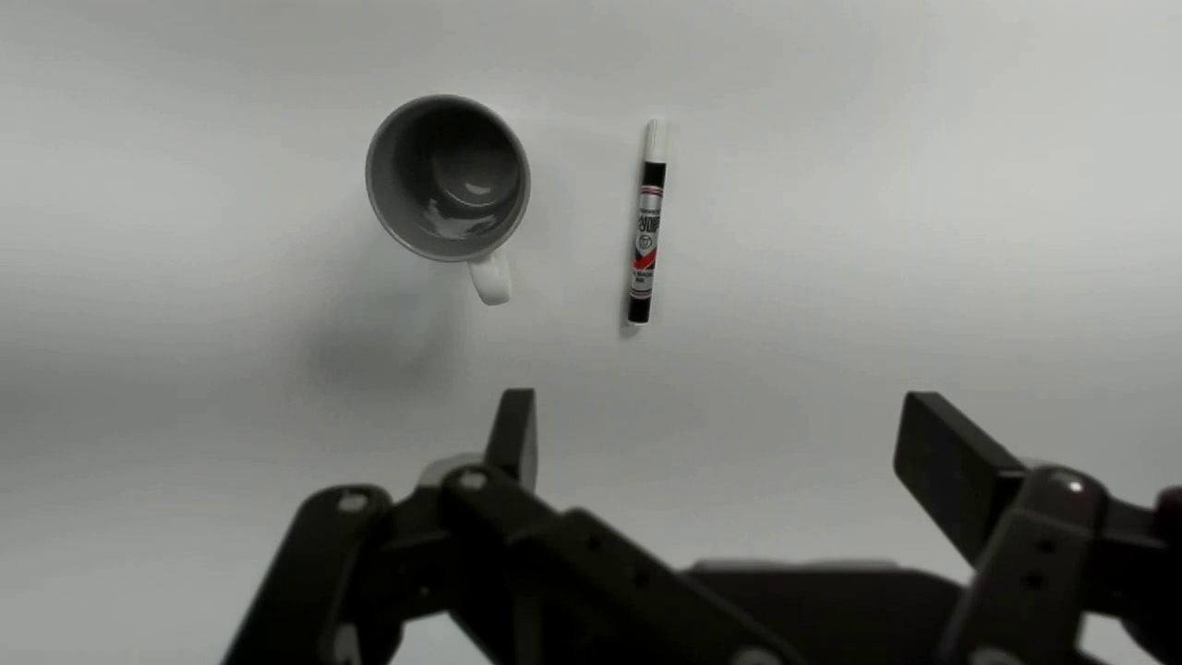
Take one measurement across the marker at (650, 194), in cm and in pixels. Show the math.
Physical size: about 14.3 cm
Endpoints: (637, 324), (659, 119)
Size in pixels = sqrt((659 - 637)^2 + (324 - 119)^2) = 206 px
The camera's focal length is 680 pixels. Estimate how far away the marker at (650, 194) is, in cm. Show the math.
Distance from the camera = focal length * physical size / size in pixels = 680 * 14.3 / 206 = 47.2 cm
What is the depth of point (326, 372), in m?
0.51
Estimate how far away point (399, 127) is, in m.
0.35
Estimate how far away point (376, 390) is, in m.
0.52
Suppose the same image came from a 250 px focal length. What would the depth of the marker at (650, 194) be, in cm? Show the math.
Distance from the camera = focal length * physical size / size in pixels = 250 * 14.3 / 206 = 17.4 cm
